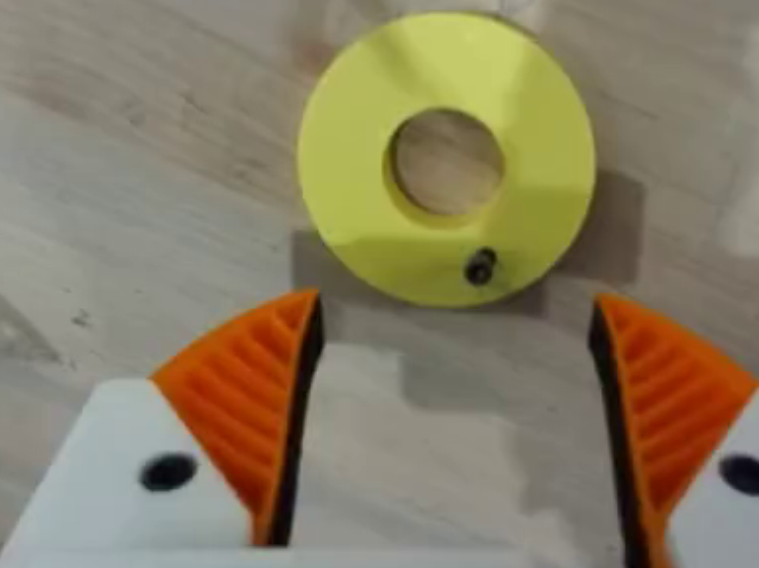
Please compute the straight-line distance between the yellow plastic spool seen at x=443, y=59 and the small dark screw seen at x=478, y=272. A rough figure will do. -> Around 6 centimetres.
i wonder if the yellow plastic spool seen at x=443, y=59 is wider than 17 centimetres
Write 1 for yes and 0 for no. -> 0
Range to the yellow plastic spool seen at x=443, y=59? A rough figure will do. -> It's roughly 20 centimetres from the lens.
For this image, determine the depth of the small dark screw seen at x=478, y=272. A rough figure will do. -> About 22 centimetres from the camera.
